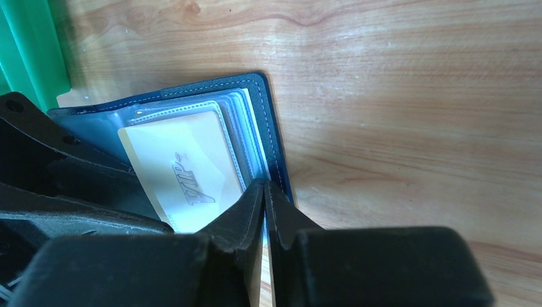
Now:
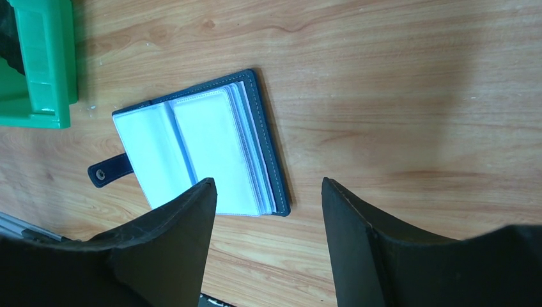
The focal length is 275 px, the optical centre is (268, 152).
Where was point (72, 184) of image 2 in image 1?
hidden
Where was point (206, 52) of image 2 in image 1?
[193, 47]
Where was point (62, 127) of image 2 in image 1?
hidden
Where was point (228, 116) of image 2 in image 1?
[223, 135]
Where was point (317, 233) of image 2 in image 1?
hidden
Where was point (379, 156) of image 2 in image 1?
[428, 213]
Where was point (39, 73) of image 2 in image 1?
[13, 66]
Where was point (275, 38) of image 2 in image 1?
[281, 33]
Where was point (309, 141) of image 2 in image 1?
[328, 176]
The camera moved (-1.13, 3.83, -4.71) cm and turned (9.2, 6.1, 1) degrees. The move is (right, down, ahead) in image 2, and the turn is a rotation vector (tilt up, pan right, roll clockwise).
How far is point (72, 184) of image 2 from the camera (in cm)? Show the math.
Same point in image 1: hidden, so can't triangulate
Estimated depth ≈ 36.9 cm
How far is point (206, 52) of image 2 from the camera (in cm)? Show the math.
Same point in image 1: (193, 47)
Lens distortion: small
Without the rotation = (193, 47) rotated by (-9.2, -6.1, -1) degrees = (163, 94)
Shift in x = 163 − 206 = -43 px
Pixels from centre = 163 − 268 = -105 px
Depth = (focal length × move right − pixels from centre × move ahead) ÷ shift = (275 × (-1.13) − (-105) × (-4.71)) ÷ (-43) = (-310.75 − 494.55) ÷ (-43) = -805.3 ÷ (-43) = 18.7 cm
